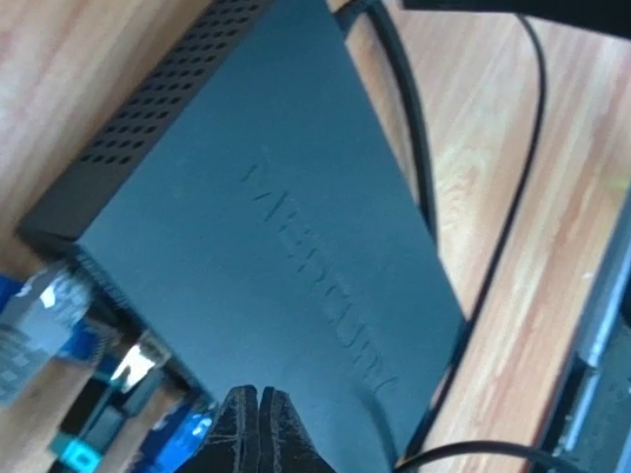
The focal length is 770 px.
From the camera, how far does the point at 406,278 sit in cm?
26.1

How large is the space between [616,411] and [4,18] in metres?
0.487

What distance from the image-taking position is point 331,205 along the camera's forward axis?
0.737 feet

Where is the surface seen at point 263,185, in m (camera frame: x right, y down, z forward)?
(-0.014, -0.013, 0.201)

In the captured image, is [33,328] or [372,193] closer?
[33,328]

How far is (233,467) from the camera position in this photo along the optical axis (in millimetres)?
98

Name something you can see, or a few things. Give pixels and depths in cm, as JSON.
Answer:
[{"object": "switch", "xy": [259, 201], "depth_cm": 20.0}]

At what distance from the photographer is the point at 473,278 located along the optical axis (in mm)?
353

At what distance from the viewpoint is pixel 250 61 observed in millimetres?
192

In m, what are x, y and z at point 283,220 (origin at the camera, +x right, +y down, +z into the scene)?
(-0.009, -0.004, 0.208)

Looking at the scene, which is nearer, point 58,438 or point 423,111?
point 58,438

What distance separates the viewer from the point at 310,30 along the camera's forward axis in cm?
20.8

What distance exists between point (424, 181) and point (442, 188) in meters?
0.029

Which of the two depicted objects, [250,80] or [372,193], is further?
[372,193]

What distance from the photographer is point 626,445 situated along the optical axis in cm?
56.3

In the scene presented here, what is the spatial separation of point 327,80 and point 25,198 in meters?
0.088

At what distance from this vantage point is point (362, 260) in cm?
24.0

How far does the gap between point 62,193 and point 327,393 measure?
104mm
